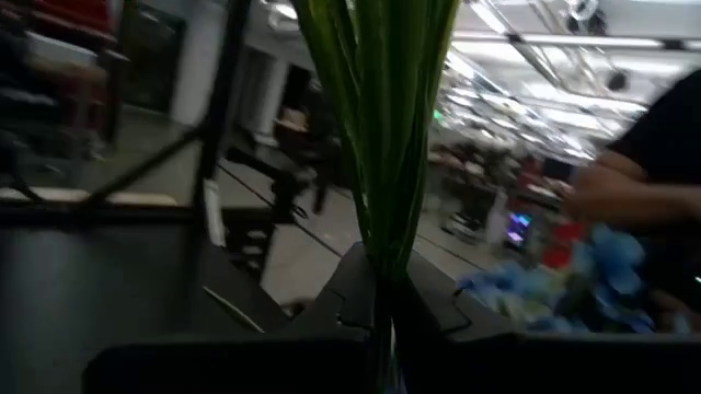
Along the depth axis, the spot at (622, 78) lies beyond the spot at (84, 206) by 367.8cm.
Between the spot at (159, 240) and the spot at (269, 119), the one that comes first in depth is the spot at (159, 240).
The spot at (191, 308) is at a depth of 52.3cm.
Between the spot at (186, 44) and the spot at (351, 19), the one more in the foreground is the spot at (351, 19).
